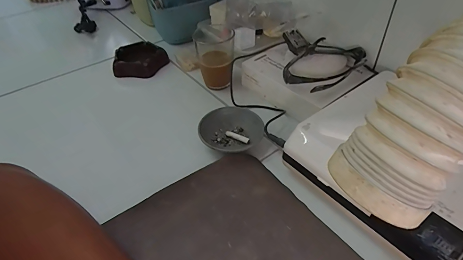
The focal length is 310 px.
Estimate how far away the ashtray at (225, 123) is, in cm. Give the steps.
Edges: (197, 129), (263, 129)
Actual span ≈ 9.3 cm
Span in pixels = 263 - 197 = 66 px
Depth = focal length * actual span / span in pixels = 310 * 9.3 / 66 = 43.7 cm
